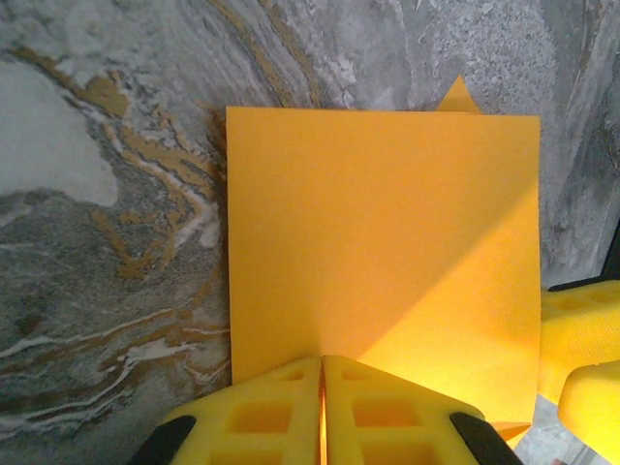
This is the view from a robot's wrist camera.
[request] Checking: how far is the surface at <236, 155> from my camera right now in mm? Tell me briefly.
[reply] The surface at <236, 155> is at a depth of 64 mm.
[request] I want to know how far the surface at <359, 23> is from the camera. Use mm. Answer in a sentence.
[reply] The z-distance from the camera to the surface at <359, 23> is 77 mm.
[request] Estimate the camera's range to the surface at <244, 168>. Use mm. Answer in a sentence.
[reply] Relative to the camera, the surface at <244, 168> sits at a depth of 65 mm.
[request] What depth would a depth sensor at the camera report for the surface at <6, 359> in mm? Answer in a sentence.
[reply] From the look of it, the surface at <6, 359> is 51 mm from the camera.
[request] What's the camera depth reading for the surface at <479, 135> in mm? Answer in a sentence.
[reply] The image puts the surface at <479, 135> at a depth of 101 mm.
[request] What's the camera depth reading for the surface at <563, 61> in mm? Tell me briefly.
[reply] The depth of the surface at <563, 61> is 147 mm.
